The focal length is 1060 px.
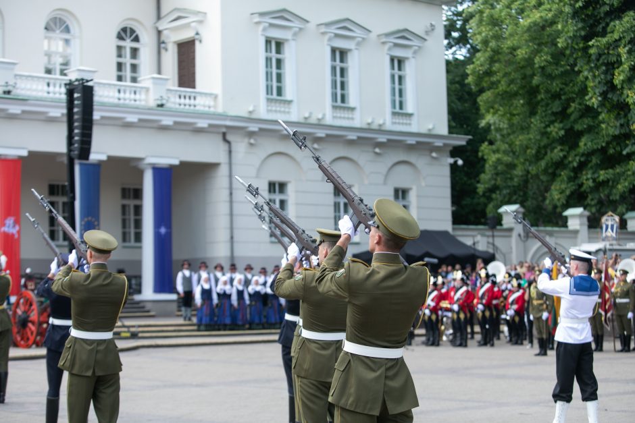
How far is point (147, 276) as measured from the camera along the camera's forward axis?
1241 inches

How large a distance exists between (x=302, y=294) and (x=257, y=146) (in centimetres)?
2447

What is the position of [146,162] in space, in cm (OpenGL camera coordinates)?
(-511, 145, -3159)

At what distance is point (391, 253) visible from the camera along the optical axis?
7309mm

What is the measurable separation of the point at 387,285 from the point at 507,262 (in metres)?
31.0

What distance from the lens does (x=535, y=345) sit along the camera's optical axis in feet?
85.8

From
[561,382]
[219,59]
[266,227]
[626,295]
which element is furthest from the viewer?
[219,59]

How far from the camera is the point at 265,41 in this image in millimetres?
34000

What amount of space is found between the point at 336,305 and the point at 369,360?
236 cm

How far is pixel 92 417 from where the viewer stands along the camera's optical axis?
43.5 ft

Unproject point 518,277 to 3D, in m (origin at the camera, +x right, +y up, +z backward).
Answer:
(5.07, -1.67, -26.72)

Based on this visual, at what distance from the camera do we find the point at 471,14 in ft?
124

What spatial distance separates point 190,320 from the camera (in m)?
30.2

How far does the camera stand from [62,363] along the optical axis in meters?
9.92

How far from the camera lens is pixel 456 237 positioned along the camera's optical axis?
123ft

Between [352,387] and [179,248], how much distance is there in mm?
27869

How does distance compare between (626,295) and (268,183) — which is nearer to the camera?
(626,295)

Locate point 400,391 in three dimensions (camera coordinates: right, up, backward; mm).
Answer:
(576, -1246, -7312)

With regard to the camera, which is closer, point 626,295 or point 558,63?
point 626,295

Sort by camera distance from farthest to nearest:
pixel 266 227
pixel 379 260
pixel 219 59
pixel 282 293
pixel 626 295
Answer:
pixel 219 59 > pixel 626 295 > pixel 266 227 > pixel 282 293 > pixel 379 260

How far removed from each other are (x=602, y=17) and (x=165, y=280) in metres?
14.4

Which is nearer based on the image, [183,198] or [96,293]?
[96,293]

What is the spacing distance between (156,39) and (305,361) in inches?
1060
